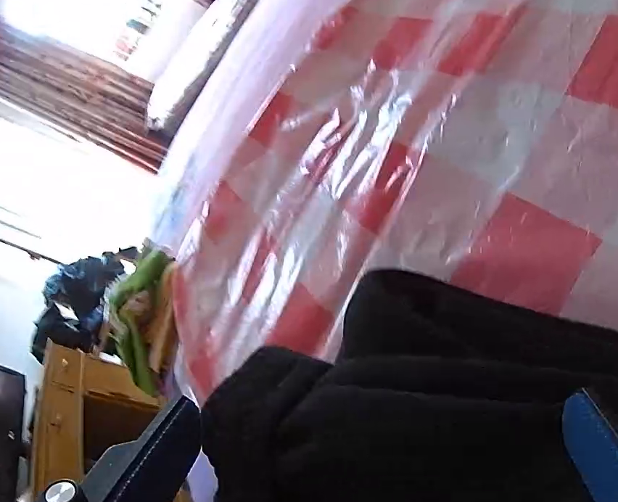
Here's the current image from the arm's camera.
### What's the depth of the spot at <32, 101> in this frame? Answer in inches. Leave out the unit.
80.7

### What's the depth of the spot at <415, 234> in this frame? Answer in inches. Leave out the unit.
6.9

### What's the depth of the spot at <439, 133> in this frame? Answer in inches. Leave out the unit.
7.3

